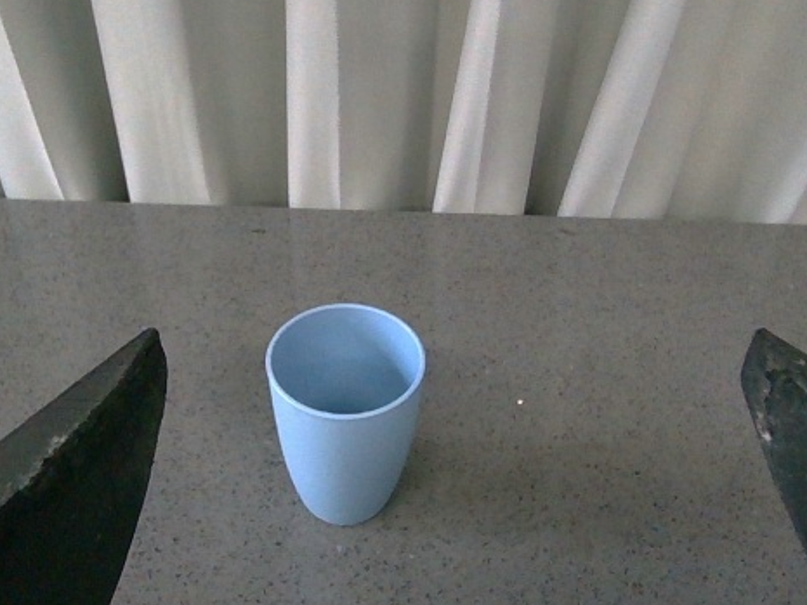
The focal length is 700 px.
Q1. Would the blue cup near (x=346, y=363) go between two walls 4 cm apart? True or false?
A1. False.

